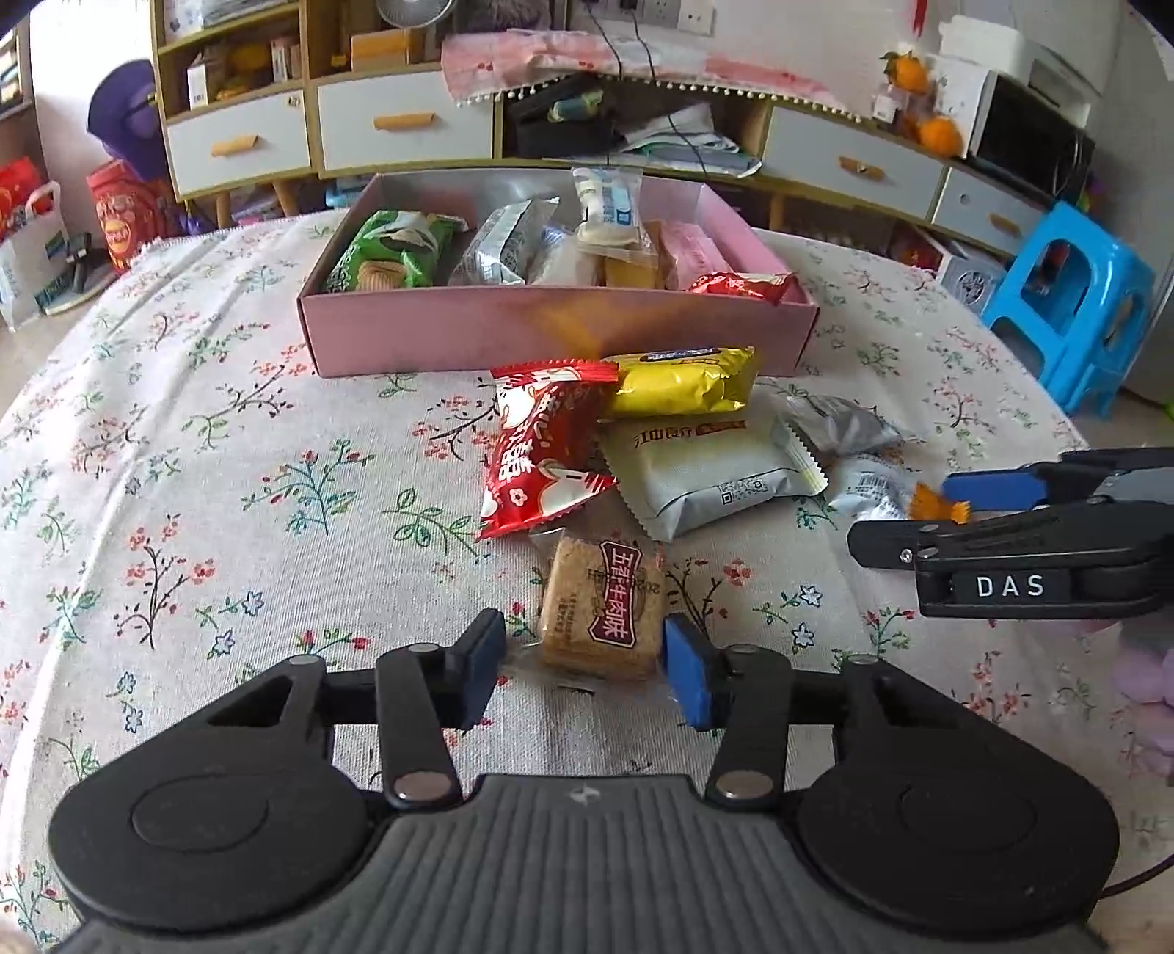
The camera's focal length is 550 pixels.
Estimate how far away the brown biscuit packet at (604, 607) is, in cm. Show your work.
True span ≈ 4.1 cm
Opposite edges: (593, 675), (615, 541)
Apparent span = sqrt((615 - 593)^2 + (675 - 541)^2) = 136 px
Depth = focal length * true span / apparent span = 550 * 4.1 / 136 = 16.6 cm
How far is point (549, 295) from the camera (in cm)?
22.7
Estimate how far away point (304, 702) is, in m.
0.076
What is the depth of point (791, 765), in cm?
14.5
